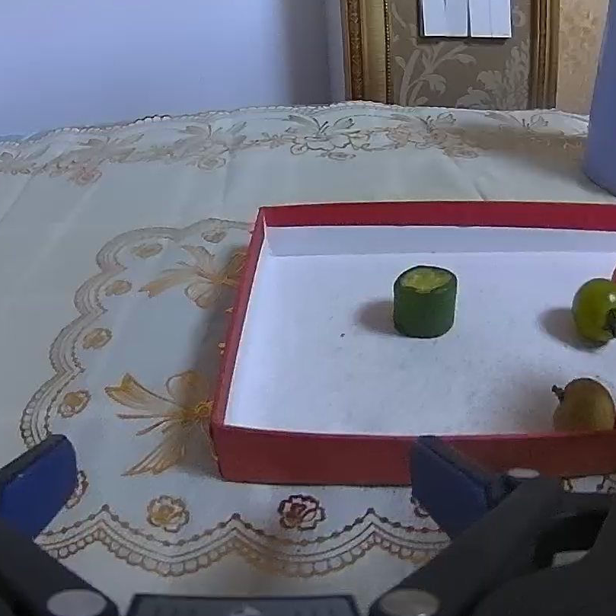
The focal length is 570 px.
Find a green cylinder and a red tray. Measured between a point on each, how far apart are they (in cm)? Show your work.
Green cylinder: at (426, 292), depth ≈ 26.8 cm
Red tray: at (320, 398), depth ≈ 26.0 cm
Gap in the image plane ≈ 7.3 cm
Depth gap = 26.8 − 26.0 = 0.8 cm
Straight-line distance = √(gap in the image plane² + depth gap²) = √(7.3² + 0.8²) = 7.3 cm
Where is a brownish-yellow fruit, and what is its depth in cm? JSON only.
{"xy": [587, 408], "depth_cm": 20.0}
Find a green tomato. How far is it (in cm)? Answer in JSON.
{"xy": [600, 305], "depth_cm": 25.2}
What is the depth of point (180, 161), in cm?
53.6
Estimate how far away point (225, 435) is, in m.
0.209
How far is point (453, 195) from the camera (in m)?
0.427
